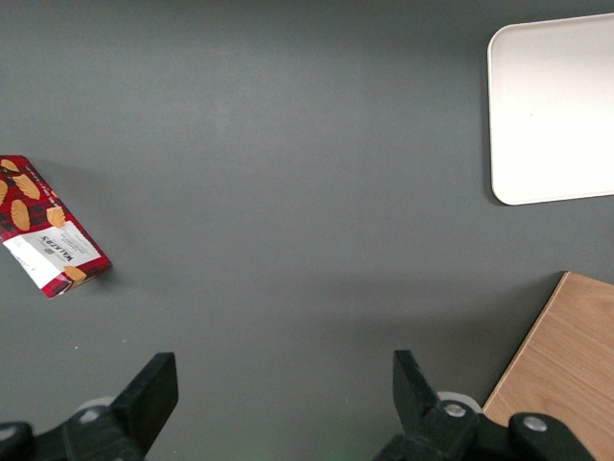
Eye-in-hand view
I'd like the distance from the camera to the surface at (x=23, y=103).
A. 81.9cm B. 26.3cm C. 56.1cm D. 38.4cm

C.

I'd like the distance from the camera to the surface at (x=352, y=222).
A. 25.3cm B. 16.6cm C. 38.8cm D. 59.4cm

D.

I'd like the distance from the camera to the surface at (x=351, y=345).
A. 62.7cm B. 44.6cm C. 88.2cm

A.

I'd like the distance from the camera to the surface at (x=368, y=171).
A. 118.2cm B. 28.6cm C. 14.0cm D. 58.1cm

D.

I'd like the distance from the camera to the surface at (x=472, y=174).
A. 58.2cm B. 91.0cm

A.

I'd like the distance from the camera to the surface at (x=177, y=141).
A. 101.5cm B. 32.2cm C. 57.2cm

C.

